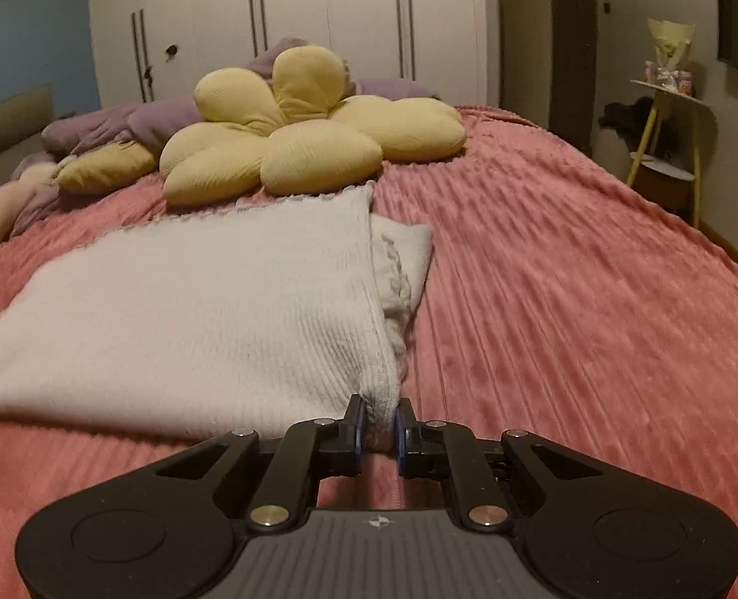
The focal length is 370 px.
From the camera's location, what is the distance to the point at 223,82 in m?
0.574

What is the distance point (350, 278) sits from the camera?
20.1 cm

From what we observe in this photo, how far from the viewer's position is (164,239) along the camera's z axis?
0.324 metres

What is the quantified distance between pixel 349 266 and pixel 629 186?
6.251ft

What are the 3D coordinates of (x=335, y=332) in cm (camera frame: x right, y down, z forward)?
(-1.5, 1.5, 16.7)

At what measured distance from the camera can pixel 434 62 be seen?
170.5 centimetres

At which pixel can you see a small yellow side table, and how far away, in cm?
(668, 170), 131.7 cm

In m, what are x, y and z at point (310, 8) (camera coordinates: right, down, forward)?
(-0.328, -1.589, 1.539)

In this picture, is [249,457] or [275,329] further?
[275,329]

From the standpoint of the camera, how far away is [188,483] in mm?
60

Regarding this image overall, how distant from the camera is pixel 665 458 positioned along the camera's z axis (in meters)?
0.112

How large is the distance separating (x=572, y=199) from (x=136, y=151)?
2.765ft

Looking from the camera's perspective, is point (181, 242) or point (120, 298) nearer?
point (120, 298)

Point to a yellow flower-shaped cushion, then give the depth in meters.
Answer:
(295,131), 0.460 meters

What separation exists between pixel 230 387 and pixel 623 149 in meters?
2.220

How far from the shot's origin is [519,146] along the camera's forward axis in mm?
517

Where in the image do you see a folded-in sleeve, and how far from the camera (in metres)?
(404, 261), 0.243 metres

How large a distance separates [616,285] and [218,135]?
0.613 meters

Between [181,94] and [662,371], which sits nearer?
[662,371]

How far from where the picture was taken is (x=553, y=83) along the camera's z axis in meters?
2.926
